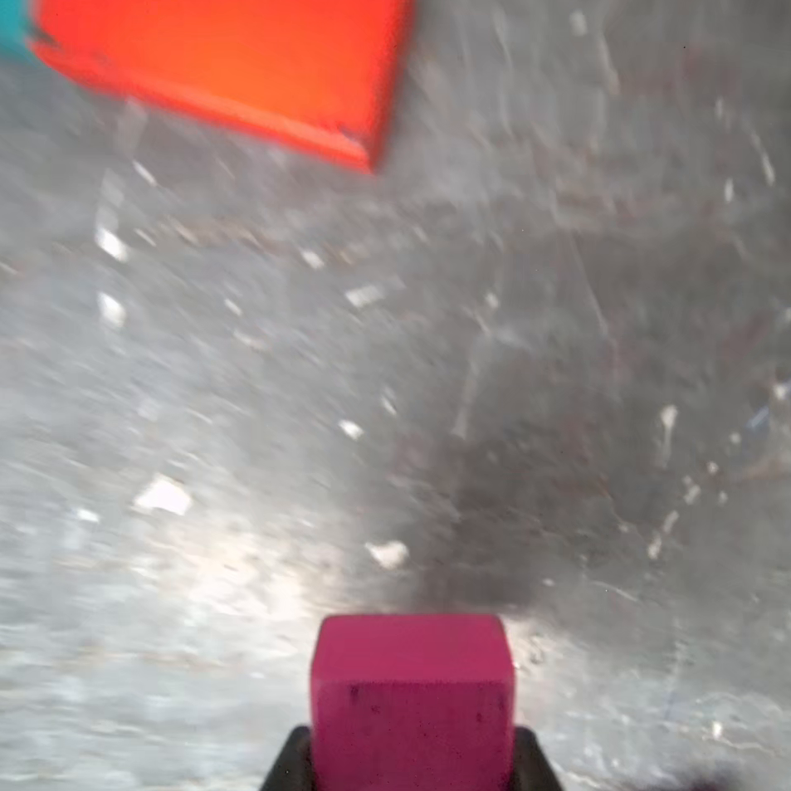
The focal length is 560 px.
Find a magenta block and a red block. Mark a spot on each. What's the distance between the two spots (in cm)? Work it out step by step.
Magenta block: pixel (413, 680), depth ~ 7.8 cm
Red block: pixel (247, 30), depth ~ 9.3 cm
Gap in the image plane ~ 9.9 cm
Depth gap = 9.3 - 7.8 = 1.5 cm
Total distance = sqrt(gap in the image plane**2 + depth gap**2) = sqrt(9.9**2 + 1.5**2) = 10.0 cm
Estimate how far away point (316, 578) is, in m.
0.129
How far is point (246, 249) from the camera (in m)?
0.115
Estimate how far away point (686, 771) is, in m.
0.133
